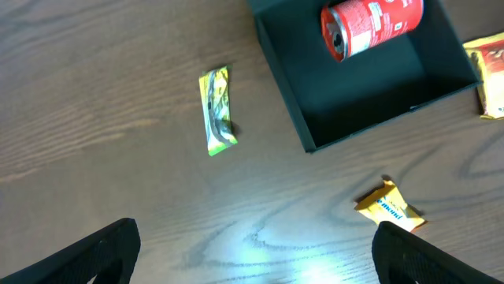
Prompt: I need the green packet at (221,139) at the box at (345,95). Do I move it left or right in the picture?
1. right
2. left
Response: 1

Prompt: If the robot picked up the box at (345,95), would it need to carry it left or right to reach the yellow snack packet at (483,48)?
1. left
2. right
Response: 2

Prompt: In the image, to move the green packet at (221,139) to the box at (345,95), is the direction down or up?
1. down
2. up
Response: 2

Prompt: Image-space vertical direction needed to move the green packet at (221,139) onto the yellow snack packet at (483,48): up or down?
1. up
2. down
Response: 1

